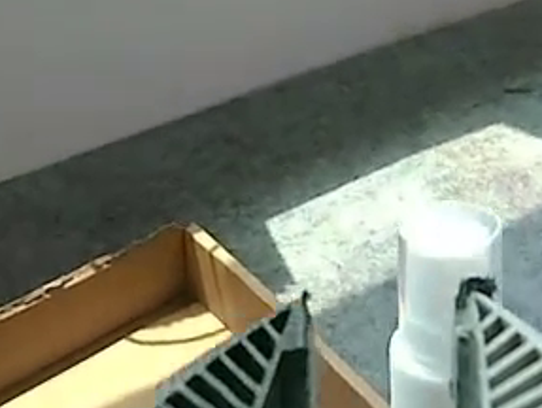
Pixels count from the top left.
**How far is point (478,25) from point (0,89)? Report lengths in inches.**
13.6 inches

**i need the depth for point (382,34)
Report lengths in inches.**
23.7 inches

**If I'm looking through this camera, how far away is point (163,174)? Report lengths in inches.**
19.8 inches

**What's the distance from my viewpoint to point (280,40)? Report lengths in inches.**
22.0 inches

